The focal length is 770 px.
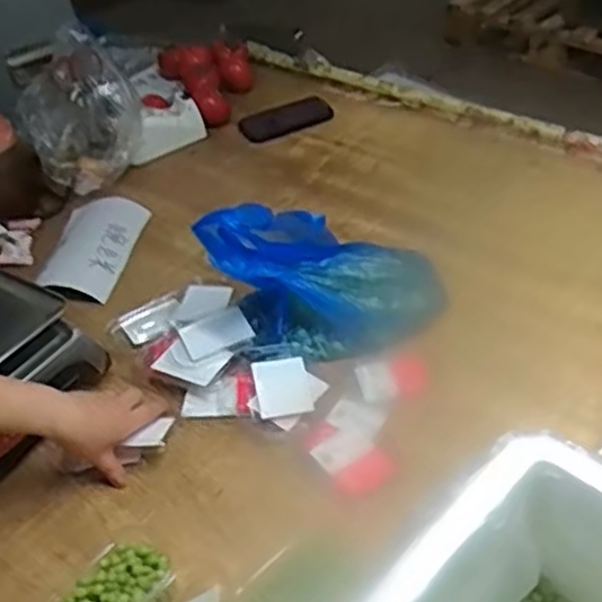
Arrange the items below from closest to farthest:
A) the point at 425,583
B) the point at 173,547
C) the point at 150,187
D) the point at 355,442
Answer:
the point at 425,583
the point at 173,547
the point at 355,442
the point at 150,187

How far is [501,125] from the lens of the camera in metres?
1.288

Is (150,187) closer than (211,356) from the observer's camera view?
No

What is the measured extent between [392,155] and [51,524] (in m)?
0.798

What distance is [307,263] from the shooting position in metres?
0.933

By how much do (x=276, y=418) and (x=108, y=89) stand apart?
63.0cm

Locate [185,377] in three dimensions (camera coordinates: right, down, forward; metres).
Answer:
(-0.134, 0.089, 0.903)

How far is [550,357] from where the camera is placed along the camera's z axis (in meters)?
0.893

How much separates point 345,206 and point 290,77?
0.423 m

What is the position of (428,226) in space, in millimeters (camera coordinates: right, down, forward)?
(189, -110, 1137)

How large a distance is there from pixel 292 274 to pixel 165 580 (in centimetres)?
37.0

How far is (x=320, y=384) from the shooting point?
2.978 feet

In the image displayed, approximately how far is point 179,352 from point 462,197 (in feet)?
1.658

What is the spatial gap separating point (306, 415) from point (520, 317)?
0.294 metres

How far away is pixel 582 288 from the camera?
960 mm

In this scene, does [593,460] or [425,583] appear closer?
[425,583]

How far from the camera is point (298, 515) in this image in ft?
2.550

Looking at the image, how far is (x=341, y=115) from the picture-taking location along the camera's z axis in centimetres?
138.8

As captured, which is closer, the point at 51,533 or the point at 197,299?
the point at 51,533

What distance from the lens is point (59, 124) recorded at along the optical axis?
4.114ft

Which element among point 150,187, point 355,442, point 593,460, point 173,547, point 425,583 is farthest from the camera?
point 150,187

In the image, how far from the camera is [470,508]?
487 millimetres

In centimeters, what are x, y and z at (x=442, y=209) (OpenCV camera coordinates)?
(21.4, -13.8, 116.1)
